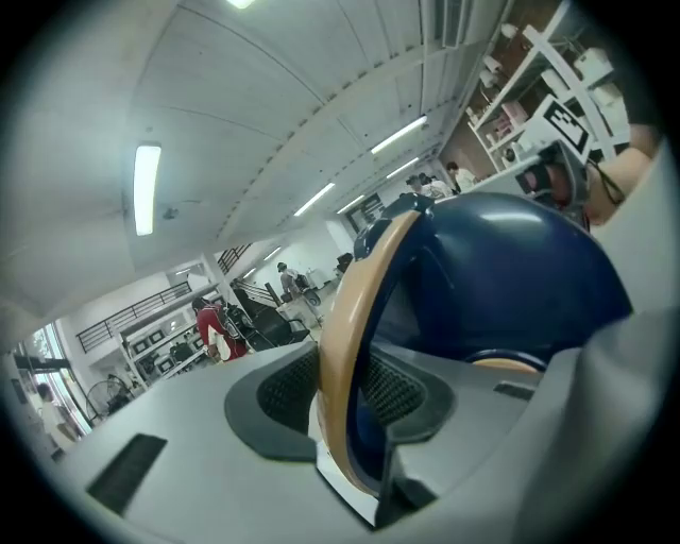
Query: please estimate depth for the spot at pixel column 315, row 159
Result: 2.62m
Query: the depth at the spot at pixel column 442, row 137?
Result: 3.70m
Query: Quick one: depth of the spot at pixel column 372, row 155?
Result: 3.51m
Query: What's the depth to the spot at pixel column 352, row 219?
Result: 5.77m
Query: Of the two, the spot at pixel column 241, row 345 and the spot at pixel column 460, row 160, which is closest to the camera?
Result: the spot at pixel column 241, row 345
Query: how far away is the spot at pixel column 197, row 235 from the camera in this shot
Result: 2.45m
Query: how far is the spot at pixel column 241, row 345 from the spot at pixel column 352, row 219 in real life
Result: 5.29m
